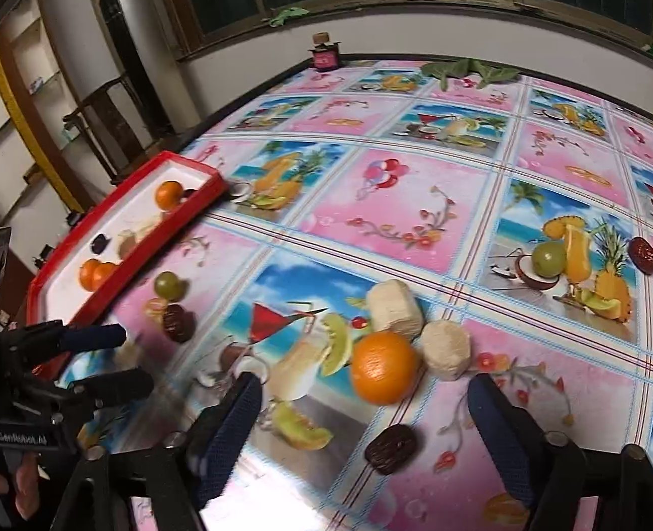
> The orange seen at (384, 367) is how far from the camera?
133 mm
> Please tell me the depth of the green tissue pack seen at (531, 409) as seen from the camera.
The camera can't see the green tissue pack from here.
> desk visible?
yes
> how far the dark date seen at (392, 449) from point (556, 106)
491 mm
> Nearer to camera: point (436, 415), or point (206, 71)?
point (436, 415)
